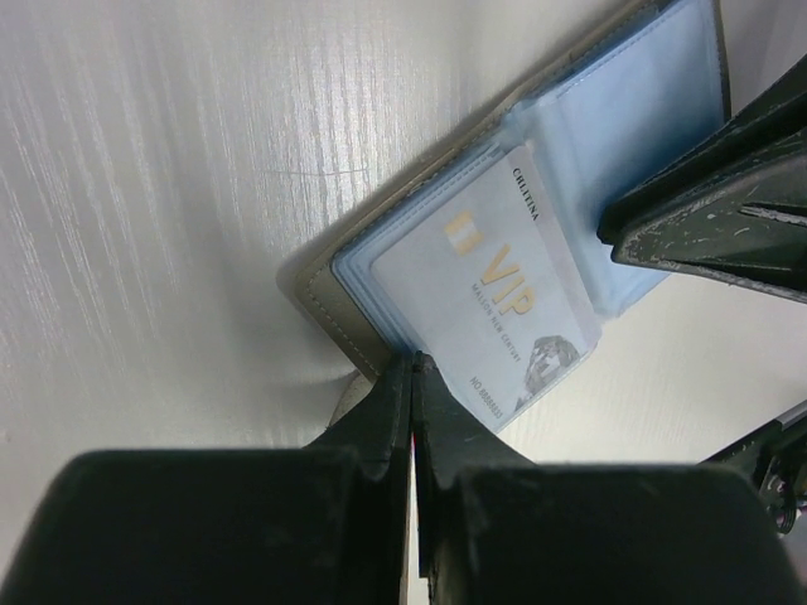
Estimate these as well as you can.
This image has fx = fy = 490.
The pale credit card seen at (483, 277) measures 5.7 centimeters across.
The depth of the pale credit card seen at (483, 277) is 14.9 centimeters.
